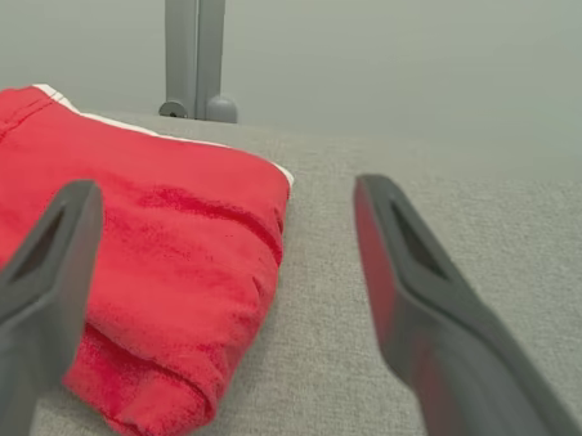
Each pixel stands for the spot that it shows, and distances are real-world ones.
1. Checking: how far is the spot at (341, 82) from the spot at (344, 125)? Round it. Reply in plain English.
The direct distance between the spot at (341, 82) and the spot at (344, 125) works out to 6 cm.
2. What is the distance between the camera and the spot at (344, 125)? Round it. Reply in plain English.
From the lens, the spot at (344, 125) is about 80 cm away.
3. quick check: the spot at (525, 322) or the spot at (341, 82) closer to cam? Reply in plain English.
Comparing the spot at (525, 322) with the spot at (341, 82), the nearer to the camera is the spot at (525, 322).
